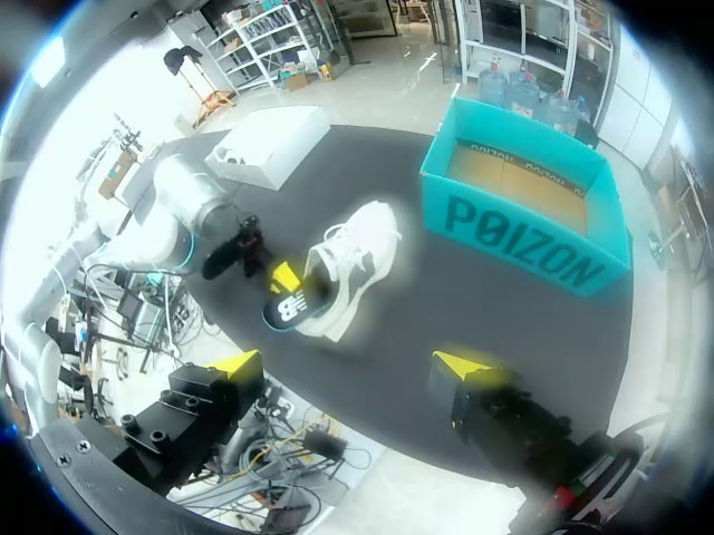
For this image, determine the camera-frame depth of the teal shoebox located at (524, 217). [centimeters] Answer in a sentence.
The teal shoebox located at (524, 217) has a depth from the camera of 26.4 cm.
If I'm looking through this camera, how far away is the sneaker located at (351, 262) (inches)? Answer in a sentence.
Seen from the camera, the sneaker located at (351, 262) lies at a depth of 14.4 in.
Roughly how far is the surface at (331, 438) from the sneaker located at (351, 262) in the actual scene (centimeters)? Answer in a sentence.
The vector from the surface at (331, 438) to the sneaker located at (351, 262) has a length of 96.1 cm.
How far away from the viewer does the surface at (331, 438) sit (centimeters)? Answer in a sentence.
The distance from the camera to the surface at (331, 438) is 89.5 cm.
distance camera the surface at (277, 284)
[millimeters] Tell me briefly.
The surface at (277, 284) is at a depth of 335 mm.
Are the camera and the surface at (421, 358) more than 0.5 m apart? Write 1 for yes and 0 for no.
0
